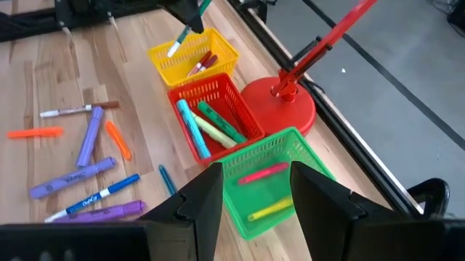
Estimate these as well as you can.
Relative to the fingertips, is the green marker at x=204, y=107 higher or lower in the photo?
Higher.
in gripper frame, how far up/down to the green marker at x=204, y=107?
Down by 58 mm.
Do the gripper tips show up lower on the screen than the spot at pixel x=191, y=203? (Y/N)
N.
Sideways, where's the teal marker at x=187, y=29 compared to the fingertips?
Left by 98 mm.
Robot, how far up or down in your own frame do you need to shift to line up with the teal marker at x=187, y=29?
Up by 77 mm.
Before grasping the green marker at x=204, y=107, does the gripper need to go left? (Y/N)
Y.
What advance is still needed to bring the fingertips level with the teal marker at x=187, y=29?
Approximately 347 mm.
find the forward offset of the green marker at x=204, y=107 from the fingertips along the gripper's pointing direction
Approximately 325 mm.
